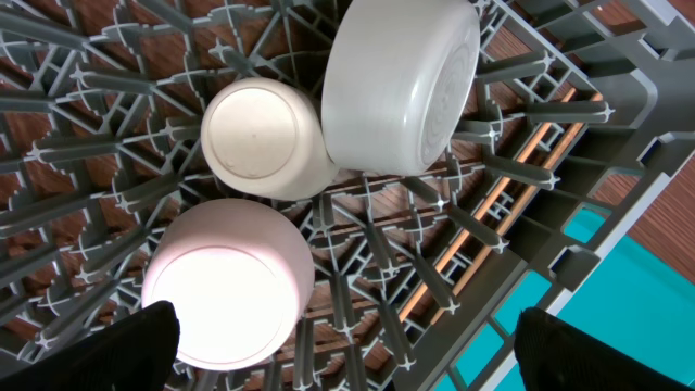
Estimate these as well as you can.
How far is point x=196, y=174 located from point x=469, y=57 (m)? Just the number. 0.216
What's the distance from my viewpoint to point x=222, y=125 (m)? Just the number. 0.172
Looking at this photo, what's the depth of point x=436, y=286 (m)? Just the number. 0.267
